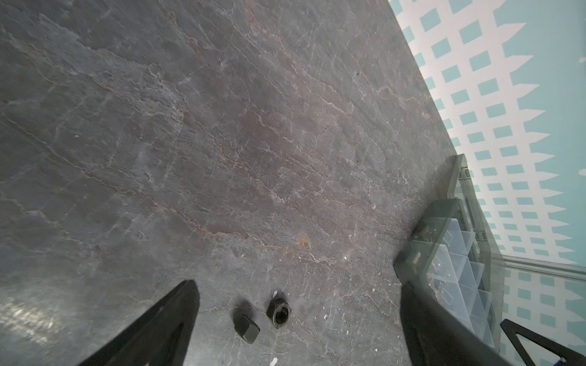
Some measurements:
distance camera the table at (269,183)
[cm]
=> Estimated at 21.8 centimetres.
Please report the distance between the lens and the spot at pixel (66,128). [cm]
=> Somewhere near 13.5 centimetres.
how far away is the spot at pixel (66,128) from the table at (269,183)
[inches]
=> 6.0 inches
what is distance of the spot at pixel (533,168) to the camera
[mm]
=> Estimated at 512 millimetres.
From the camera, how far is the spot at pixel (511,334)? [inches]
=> That's 12.6 inches.
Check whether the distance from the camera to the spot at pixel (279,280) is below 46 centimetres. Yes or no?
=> Yes.
